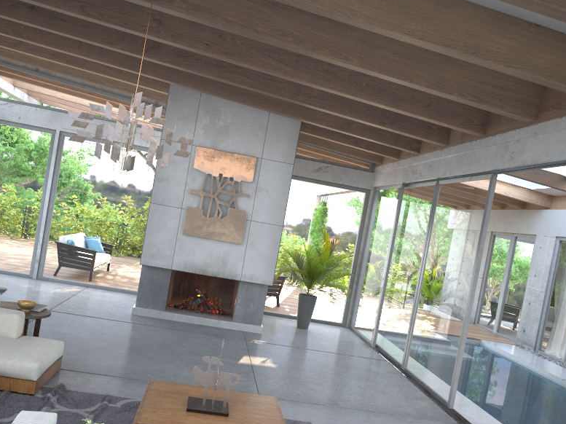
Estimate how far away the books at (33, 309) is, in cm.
672.2
